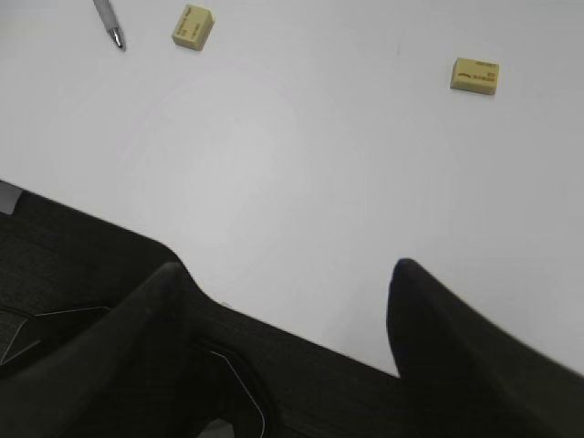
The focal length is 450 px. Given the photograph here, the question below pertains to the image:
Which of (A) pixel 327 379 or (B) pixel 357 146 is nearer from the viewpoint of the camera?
(B) pixel 357 146

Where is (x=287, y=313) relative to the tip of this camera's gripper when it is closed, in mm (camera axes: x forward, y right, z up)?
(182, -3, -50)

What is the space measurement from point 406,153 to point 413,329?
0.248m

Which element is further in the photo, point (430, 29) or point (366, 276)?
point (430, 29)

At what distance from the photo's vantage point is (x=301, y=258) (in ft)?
1.029

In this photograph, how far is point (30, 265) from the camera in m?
1.034

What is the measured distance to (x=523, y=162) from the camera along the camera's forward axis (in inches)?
12.94

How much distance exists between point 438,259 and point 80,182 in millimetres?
265

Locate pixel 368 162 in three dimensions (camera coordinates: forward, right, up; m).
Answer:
(0.332, 0.055, 0.029)

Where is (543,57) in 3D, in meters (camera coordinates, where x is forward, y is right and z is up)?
(0.353, 0.195, 0.113)

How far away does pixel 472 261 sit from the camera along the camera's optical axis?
0.309 meters

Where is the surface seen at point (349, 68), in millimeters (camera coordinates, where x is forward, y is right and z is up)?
(356, 44, 106)

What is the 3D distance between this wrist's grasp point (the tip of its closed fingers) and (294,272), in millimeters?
192

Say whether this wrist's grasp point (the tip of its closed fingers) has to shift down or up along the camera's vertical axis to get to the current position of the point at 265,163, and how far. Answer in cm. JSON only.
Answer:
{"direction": "up", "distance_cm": 5.4}

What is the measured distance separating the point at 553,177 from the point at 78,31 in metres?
0.388

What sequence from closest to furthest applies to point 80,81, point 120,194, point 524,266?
point 524,266 → point 120,194 → point 80,81

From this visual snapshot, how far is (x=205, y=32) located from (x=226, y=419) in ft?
2.209

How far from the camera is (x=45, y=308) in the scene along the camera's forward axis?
100.5 centimetres

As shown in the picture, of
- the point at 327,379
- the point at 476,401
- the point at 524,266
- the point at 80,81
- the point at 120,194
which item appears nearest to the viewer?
the point at 476,401

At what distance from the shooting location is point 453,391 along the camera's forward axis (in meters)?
0.081

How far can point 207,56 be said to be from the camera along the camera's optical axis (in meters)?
0.363

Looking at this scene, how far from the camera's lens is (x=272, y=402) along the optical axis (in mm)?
938

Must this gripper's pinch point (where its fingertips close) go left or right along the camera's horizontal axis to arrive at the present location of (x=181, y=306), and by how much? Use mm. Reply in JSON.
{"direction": "left", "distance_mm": 27}

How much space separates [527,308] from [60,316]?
32.73 inches

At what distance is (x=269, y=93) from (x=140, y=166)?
114 millimetres

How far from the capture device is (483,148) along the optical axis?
33.3 cm

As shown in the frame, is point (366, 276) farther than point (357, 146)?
No
